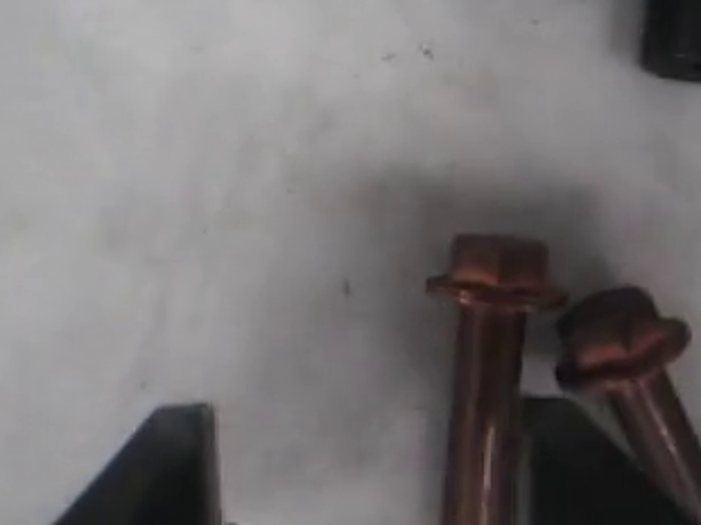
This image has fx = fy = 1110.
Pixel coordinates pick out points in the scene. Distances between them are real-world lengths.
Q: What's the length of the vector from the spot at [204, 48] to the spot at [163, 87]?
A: 0.01 m
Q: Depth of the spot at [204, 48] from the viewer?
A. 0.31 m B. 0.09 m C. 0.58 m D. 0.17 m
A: D
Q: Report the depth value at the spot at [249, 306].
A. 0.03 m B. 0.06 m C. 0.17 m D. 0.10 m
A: C
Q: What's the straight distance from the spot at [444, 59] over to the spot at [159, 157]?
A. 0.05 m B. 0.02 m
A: A
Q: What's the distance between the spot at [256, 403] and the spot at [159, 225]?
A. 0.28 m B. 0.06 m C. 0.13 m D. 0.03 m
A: D
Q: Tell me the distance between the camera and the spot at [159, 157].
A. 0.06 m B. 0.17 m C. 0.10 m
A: B
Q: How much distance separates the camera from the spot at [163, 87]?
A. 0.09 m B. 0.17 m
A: B
